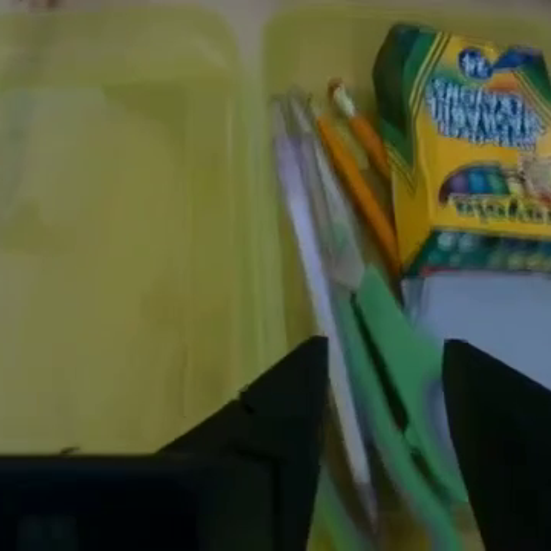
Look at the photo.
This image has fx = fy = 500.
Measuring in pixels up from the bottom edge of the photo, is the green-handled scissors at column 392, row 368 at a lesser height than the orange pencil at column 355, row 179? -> yes
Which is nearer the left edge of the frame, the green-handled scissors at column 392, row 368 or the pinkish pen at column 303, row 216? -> the pinkish pen
